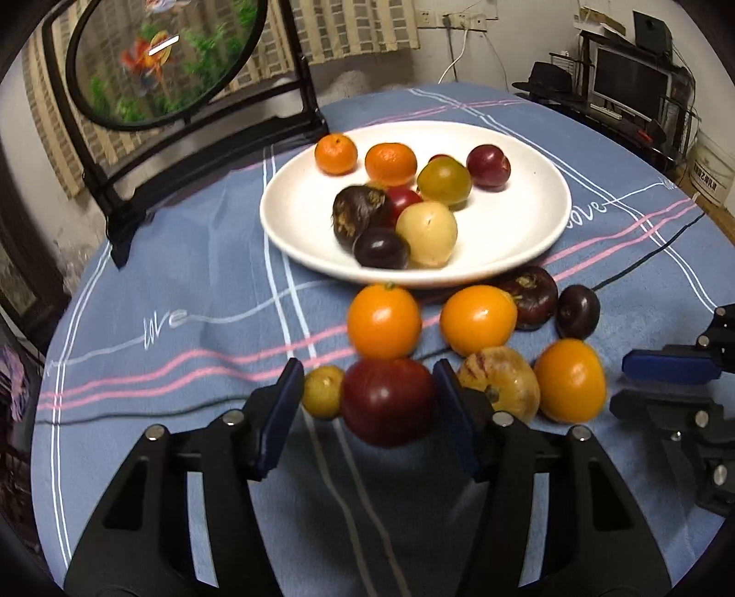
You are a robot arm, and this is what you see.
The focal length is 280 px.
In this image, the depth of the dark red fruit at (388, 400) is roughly 4.0 in.
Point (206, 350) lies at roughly 6.1 in from the camera.
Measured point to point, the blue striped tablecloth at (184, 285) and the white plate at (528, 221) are 11.3 in apart.
